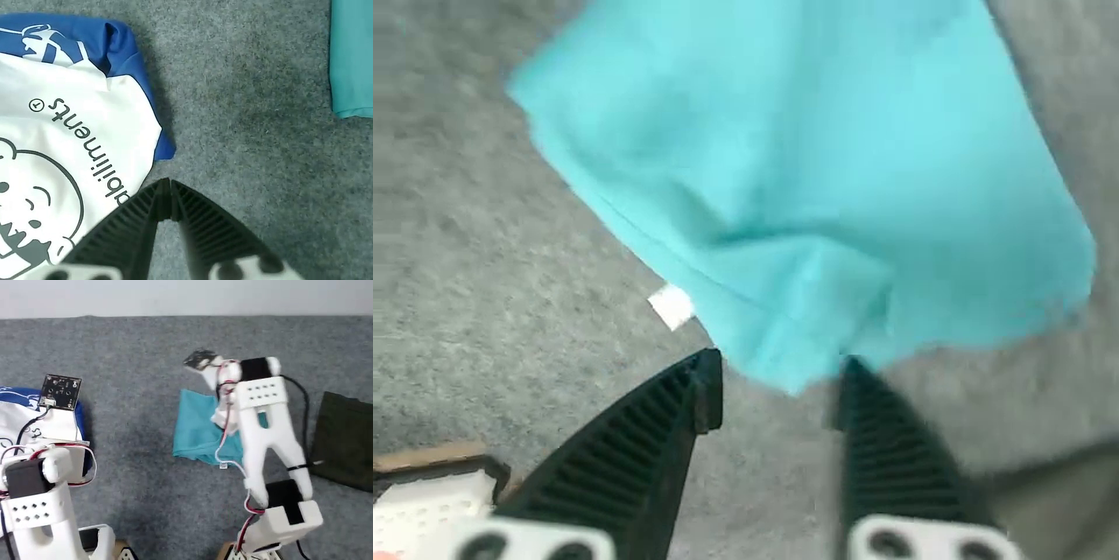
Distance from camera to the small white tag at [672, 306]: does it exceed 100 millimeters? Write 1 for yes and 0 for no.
1
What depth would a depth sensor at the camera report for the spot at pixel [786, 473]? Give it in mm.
263 millimeters
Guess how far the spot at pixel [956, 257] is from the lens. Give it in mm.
216 millimeters
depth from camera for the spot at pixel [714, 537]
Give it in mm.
279 millimeters
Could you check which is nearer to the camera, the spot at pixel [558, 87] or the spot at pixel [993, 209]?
The spot at pixel [558, 87]
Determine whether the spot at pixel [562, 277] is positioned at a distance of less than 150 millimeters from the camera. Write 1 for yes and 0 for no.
0
